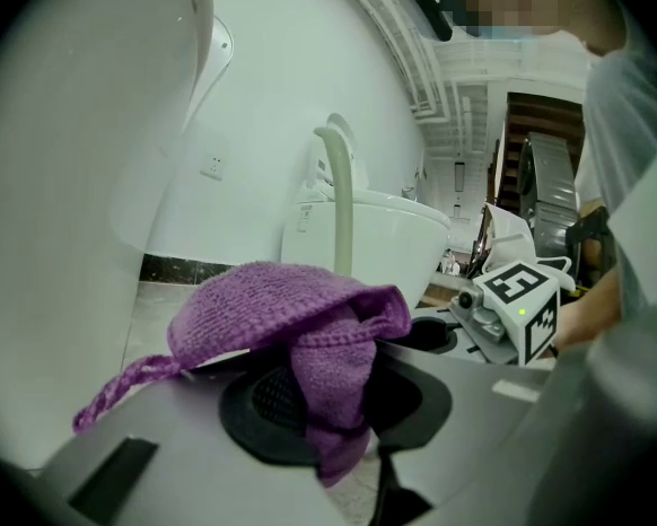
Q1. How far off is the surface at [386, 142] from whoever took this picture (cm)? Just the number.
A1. 142.6

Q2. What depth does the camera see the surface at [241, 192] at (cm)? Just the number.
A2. 60.7

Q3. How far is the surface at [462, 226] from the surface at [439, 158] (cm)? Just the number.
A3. 229.9

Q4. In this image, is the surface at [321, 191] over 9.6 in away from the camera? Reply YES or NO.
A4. YES

